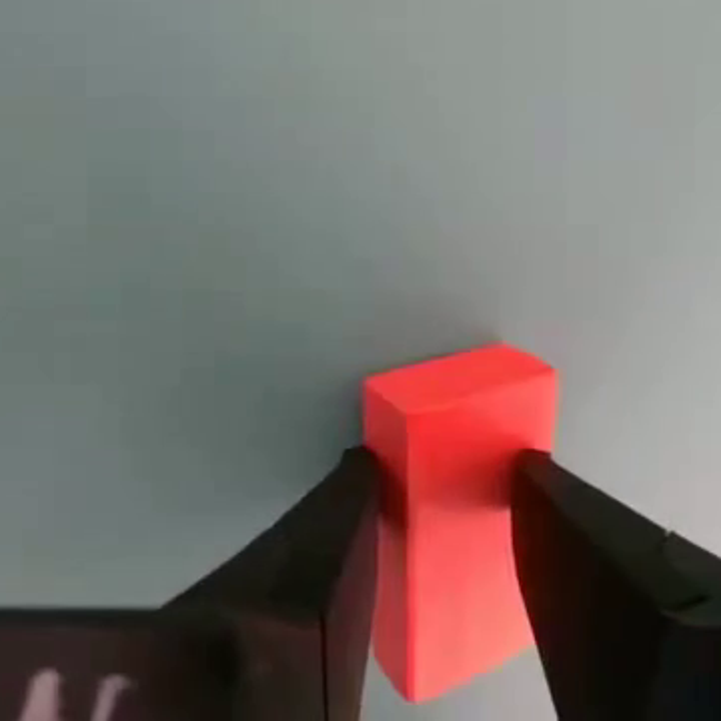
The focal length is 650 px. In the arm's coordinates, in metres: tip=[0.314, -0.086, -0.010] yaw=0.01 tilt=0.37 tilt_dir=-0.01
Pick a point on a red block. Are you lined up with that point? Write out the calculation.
Red block: at (453, 509)
Going straight down, the gripper lands at: (441, 473)
Gap right in the image ≈ -0.003 m
Gap up in the image ≈ -0.001 m
Image right, in the arm's axes = (cos(yaw), sin(yaw)) = (cos(0.01), sin(0.01)) = (1.000, 0.010)
Image up, in the arm's axes = (-sin(yaw), cos(yaw)) = (-0.010, 1.000)
Move = gap right × image right + gap up × image up = -0.003 × (1.000, 0.010) + (-0.001) × (-0.010, 1.000) = (-0.003, -0.001) m
New position = tip + move = (0.314, -0.086) + (-0.003, -0.001) = (0.311, -0.087) m
Distance to move = √((-0.003)² + (-0.001)²) = 0.003 m
Lined up (within 0.02 m)? 0.003 < 0.02, so yes
